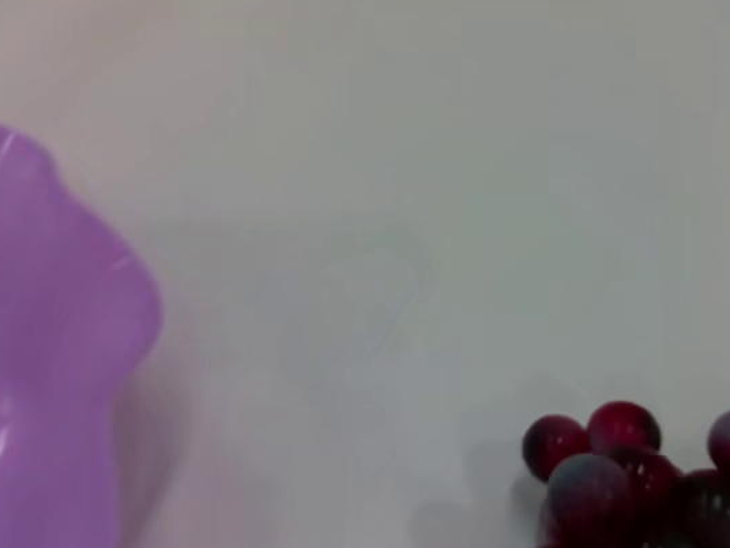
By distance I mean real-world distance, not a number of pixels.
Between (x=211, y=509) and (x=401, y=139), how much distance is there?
170mm

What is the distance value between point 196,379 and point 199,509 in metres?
0.042

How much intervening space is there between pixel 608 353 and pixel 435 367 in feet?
0.192

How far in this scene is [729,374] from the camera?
10.63 inches

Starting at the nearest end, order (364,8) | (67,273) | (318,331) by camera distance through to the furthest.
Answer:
(67,273), (318,331), (364,8)

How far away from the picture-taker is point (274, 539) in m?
0.227

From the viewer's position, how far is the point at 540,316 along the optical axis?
0.281 metres

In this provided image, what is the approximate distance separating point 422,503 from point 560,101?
20.0 cm

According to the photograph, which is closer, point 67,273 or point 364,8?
point 67,273

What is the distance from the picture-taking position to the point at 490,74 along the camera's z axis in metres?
0.369

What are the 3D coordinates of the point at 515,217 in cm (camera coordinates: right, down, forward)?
(5.7, -2.1, 31.1)

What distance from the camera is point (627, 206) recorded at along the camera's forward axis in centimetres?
31.9

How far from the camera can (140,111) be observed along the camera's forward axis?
33.8 cm

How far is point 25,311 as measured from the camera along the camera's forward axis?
233mm

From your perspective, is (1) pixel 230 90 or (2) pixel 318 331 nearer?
(2) pixel 318 331

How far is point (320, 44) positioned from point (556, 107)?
0.110 m

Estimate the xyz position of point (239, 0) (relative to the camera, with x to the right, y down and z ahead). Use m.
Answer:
(-0.060, -0.130, 0.395)

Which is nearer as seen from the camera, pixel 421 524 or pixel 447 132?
pixel 421 524

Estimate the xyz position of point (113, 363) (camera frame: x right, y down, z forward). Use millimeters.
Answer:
(-63, 22, 211)

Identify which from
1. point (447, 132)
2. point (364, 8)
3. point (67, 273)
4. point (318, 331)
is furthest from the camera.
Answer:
point (364, 8)

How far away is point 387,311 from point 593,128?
135mm

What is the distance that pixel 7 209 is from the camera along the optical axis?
0.764ft

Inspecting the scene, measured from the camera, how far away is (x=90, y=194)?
0.307 metres
